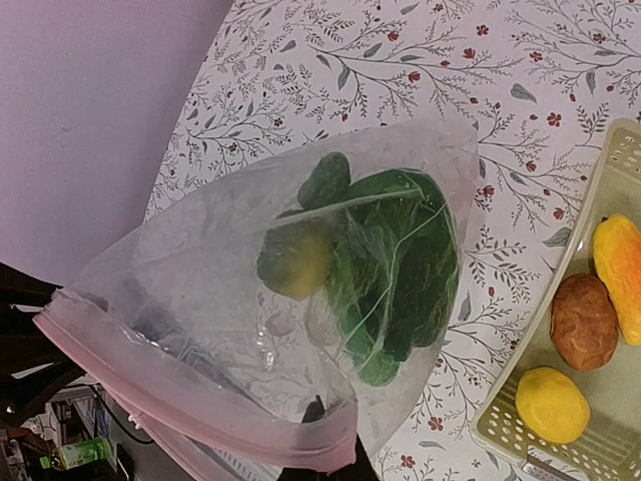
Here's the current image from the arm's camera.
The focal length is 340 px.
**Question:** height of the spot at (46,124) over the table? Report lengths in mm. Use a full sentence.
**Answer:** The spot at (46,124) is 240 millimeters above the table.

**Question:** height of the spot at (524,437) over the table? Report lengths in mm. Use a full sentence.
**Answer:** Relative to the table, the height of the spot at (524,437) is 55 millimeters.

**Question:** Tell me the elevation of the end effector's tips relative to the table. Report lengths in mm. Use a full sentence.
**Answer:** The fingertips are 272 millimeters off the table.

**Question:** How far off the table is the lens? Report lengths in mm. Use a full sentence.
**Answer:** The camera is 357 millimeters above the table.

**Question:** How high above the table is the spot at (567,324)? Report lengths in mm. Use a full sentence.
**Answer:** Relative to the table, the height of the spot at (567,324) is 50 millimeters.

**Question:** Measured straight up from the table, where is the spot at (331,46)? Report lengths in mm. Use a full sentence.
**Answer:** Measured up from the table, the spot at (331,46) is at 0 millimeters.

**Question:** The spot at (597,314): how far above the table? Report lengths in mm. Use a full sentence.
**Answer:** Relative to the table, the height of the spot at (597,314) is 53 millimeters.

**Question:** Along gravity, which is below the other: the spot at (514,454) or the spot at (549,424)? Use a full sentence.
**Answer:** Of the spot at (514,454) and the spot at (549,424), the spot at (549,424) is lower.

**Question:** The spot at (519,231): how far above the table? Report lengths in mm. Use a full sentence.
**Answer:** The spot at (519,231) is 0 millimeters above the table.

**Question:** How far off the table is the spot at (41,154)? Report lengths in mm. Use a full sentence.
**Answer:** Relative to the table, the height of the spot at (41,154) is 232 millimeters.

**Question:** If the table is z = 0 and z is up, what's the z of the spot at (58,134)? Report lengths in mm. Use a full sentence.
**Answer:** Measured up from the table, the spot at (58,134) is at 210 millimeters.

